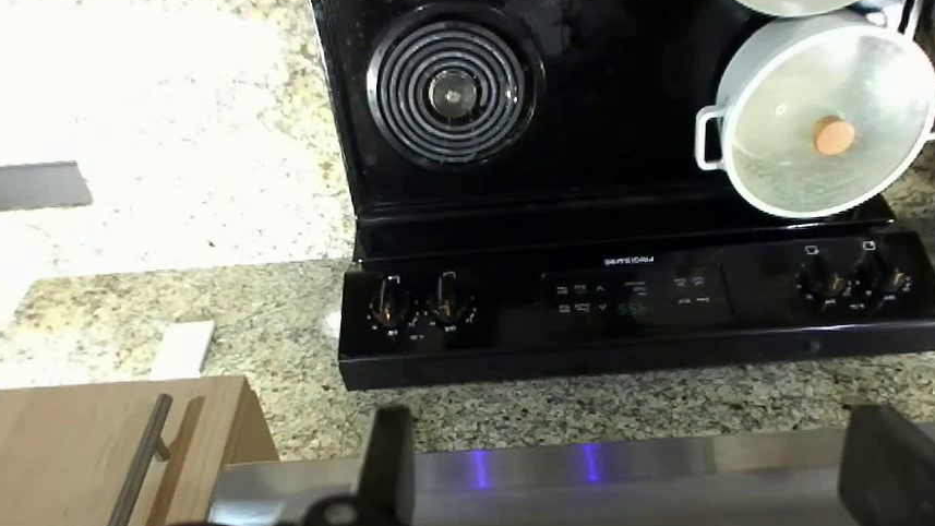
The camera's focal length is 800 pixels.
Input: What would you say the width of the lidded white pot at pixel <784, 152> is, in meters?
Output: 0.250 meters
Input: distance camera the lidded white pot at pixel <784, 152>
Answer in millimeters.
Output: 991 millimeters
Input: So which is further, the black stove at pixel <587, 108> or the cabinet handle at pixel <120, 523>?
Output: the black stove
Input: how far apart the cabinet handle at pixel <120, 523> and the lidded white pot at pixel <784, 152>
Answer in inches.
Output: 33.4 inches
